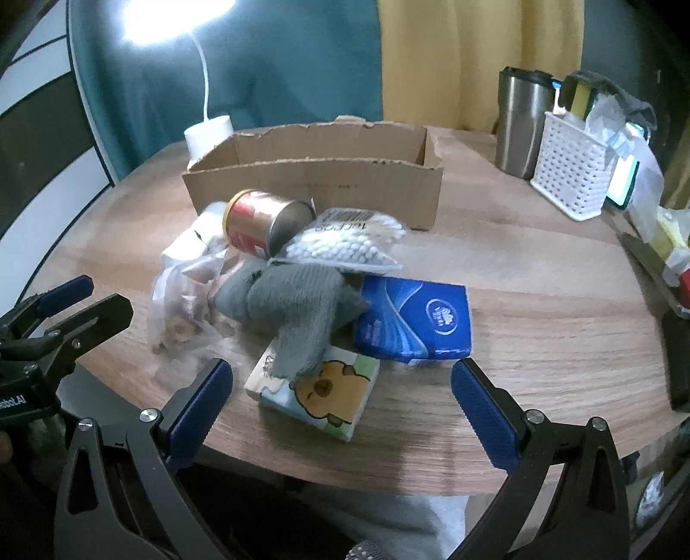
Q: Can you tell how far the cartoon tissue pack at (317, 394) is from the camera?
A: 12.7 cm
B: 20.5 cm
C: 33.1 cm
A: A
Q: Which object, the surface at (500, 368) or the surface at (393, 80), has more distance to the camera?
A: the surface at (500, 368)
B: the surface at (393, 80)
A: B
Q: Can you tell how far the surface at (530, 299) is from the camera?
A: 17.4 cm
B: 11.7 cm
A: A
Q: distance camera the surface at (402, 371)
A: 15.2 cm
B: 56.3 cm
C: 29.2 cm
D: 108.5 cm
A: A
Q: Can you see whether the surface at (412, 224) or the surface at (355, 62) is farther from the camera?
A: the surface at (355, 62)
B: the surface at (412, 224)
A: A
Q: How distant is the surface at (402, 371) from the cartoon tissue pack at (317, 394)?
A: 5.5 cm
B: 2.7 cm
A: A
